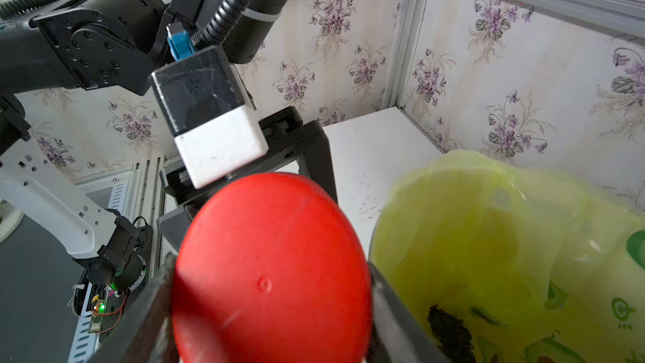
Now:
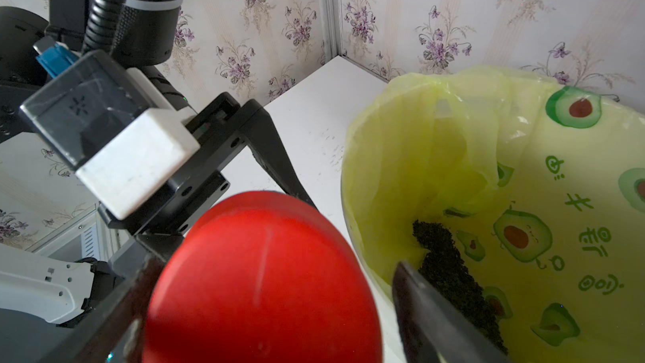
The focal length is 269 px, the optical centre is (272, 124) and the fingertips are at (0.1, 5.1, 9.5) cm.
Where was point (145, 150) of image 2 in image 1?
[232, 138]
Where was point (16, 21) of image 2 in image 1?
out of view
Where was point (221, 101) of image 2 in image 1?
[287, 113]
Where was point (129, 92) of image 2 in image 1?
[232, 87]
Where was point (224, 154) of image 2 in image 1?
[276, 162]
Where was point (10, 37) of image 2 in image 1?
[135, 8]
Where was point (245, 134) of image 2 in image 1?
[301, 150]
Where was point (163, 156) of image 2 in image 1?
[244, 148]
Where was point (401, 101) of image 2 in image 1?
[457, 175]
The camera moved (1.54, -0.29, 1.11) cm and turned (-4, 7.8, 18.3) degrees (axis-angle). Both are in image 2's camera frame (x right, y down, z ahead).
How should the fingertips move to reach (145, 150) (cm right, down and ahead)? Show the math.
Match in image 1: (232, 138)
Lens distortion: small
With the camera's turn undone = (232, 138) rotated by (4, -7.8, -18.3) degrees = (198, 138)
Parallax in x = 198 − 145 = 53 px
Pixels from centre = 198 − 272 = -74 px
Depth = (focal length × move right − pixels from centre × move ahead) ÷ parallax = (269 × 1.54 − (-74) × 1.11) ÷ 53 = (414.26 − (-82.14)) ÷ 53 = 496.4 ÷ 53 = 9.4 cm
Right of the camera = (x − centre x) × depth ÷ focal length = (145 − 272) × 9.4 ÷ 269 = -4.4 cm
Down from the camera = (y − centre y) × depth ÷ focal length = (150 − 124) × 9.4 ÷ 269 = 0.9 cm
Offset = (right, down, depth) − fingertips = (-4.4, 0.9, 9.4) − (0.1, 5.1, 9.5) = (-4.5, -4.2, -0.1) cm
Between the fingers? no
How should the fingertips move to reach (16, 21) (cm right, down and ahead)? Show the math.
Match in image 1: out of view, so can't triangulate
Depth by eye ≈ 18.7 cm
Right of the camera ≈ -18.0 cm
Down from the camera ≈ -6.7 cm
Offset = (right, down, depth) − fingertips = (-18.0, -6.7, 18.7) − (0.1, 5.1, 9.5) = (-18.1, -11.8, 9.2) cm
Between the fingers? no
